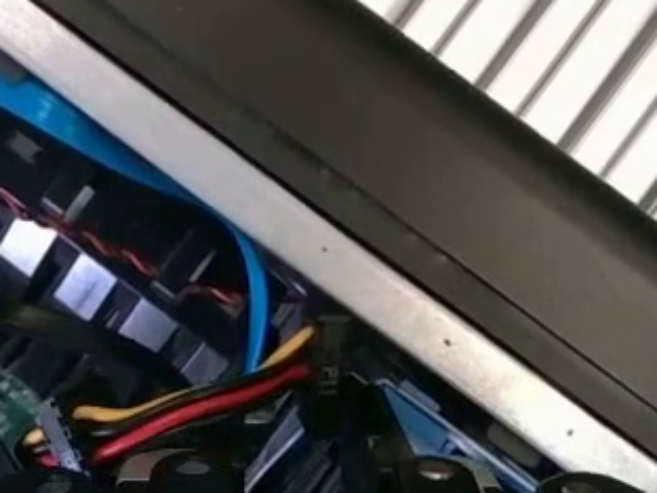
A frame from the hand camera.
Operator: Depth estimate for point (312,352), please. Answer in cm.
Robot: 15.6 cm from the camera.
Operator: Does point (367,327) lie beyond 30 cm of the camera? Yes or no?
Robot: No.
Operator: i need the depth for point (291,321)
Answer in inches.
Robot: It's roughly 9.3 in from the lens.
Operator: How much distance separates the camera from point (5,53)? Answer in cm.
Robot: Roughly 15.6 cm.
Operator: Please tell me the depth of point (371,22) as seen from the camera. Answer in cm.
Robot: Roughly 15.9 cm.
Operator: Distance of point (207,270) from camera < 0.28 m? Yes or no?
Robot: Yes.
